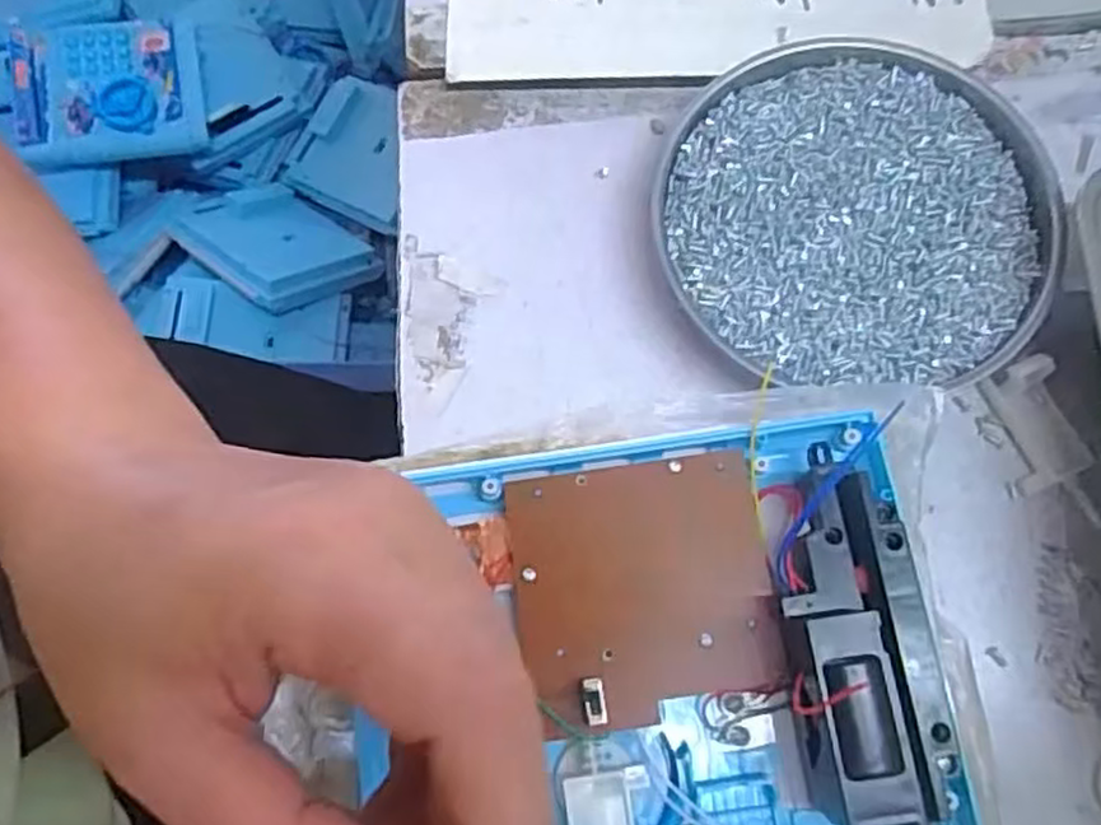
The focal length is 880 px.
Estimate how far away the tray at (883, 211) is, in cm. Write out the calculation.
Edge pixels: (650, 211), (1067, 211)
Real size ≈ 14.8 cm
Apparent size = 1067 - 650 = 417 px
Depth = focal length · real size / apparent size = 880 · 14.8 / 417 = 31.2 cm
